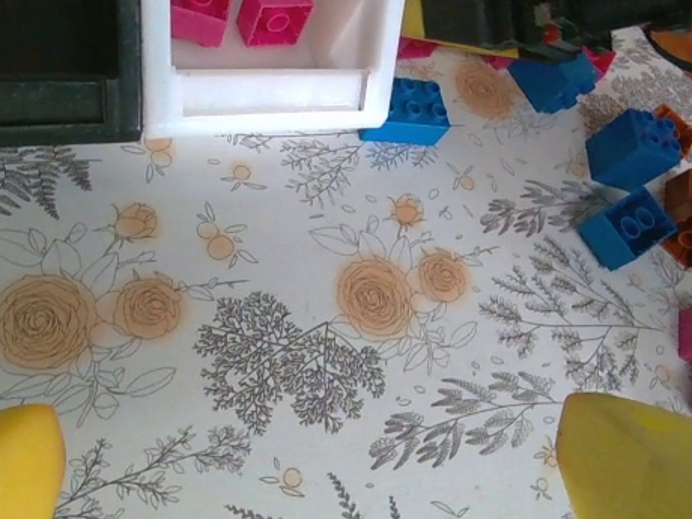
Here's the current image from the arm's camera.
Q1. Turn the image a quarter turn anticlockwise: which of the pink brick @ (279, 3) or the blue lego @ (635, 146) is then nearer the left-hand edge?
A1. the pink brick

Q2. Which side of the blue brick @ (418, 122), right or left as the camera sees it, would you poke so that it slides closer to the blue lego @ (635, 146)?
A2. left

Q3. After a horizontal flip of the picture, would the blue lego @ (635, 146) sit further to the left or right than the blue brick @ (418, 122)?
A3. left

